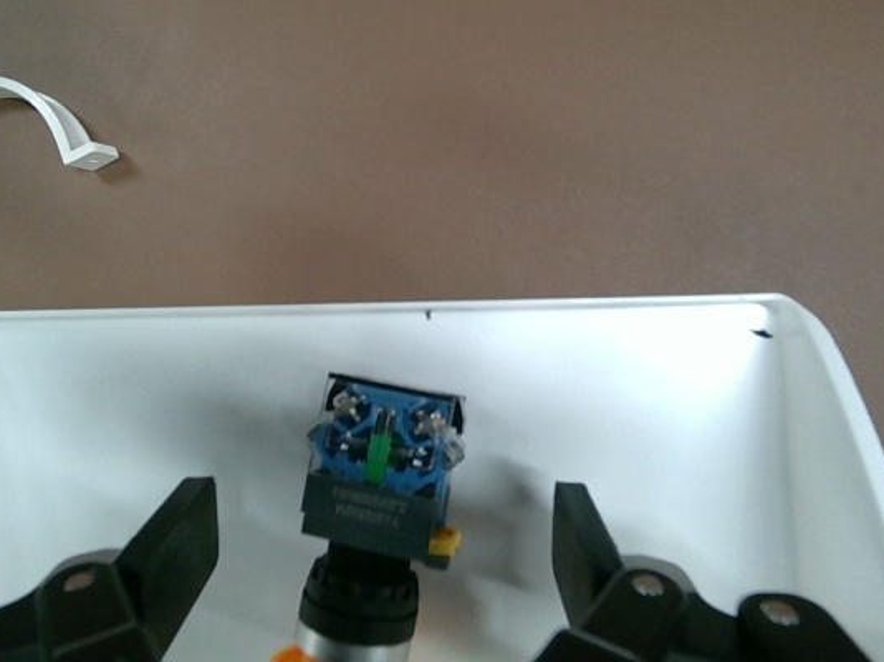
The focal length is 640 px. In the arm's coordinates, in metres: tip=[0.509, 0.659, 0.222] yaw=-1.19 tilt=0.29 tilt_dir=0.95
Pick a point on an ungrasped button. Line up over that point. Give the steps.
Ungrasped button: at (381, 482)
Going straight down, the gripper lands at: (390, 500)
Offset right in the image: about 0.000 m
Offset up in the image: about 0.005 m
Image right, in the arm's axes = (cos(yaw), sin(yaw)) = (cos(-1.19), sin(-1.19)) = (0.372, -0.928)
Image up, in the arm's axes = (-sin(yaw), cos(yaw)) = (0.928, 0.372)
Move = offset right * image right + offset up * image up = 0.000 * (0.372, -0.928) + 0.005 * (0.928, 0.372) = (0.005, 0.002) m
New position = tip + move = (0.509, 0.659) + (0.005, 0.002) = (0.514, 0.661) m
Length of the move = sqrt(0.005^2 + 0.002^2) = 0.005 m
Already lined up (within 0.02 m)? 0.005 < 0.02, so yes
